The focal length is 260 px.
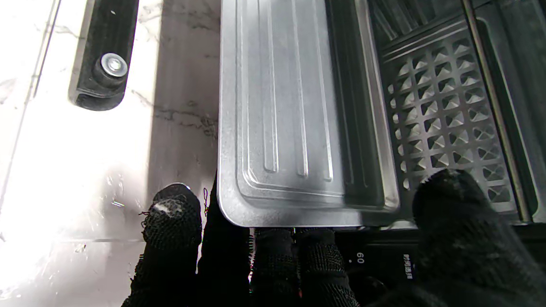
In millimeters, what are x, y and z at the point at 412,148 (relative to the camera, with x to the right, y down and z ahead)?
(168, -5, 319)

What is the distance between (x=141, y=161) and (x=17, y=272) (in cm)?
6.8

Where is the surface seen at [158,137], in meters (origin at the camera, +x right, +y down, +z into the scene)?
(-0.068, -0.009, 0.152)

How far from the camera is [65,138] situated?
4.65 inches

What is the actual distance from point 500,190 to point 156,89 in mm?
313

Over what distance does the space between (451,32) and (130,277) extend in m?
0.384

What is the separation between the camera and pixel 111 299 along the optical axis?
117 mm

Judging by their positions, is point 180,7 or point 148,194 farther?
point 180,7

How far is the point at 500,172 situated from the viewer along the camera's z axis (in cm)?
25.5

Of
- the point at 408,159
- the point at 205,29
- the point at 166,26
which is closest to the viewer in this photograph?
the point at 166,26

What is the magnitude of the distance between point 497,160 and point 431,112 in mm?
84

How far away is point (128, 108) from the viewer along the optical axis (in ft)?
0.469

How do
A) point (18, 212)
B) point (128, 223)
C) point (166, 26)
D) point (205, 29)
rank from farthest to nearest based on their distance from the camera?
1. point (205, 29)
2. point (166, 26)
3. point (128, 223)
4. point (18, 212)

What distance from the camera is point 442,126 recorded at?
0.996 feet

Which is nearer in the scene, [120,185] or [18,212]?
[18,212]

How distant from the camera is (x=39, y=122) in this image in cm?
11.2

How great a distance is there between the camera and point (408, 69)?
33.9cm

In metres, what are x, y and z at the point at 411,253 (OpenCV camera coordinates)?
(0.068, 0.049, 0.129)

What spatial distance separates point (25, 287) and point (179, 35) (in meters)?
0.160

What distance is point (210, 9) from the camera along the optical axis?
0.208 metres

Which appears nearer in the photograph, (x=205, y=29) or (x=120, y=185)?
(x=120, y=185)

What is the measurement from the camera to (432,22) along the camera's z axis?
1.015 ft

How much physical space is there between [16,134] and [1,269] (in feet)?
0.177
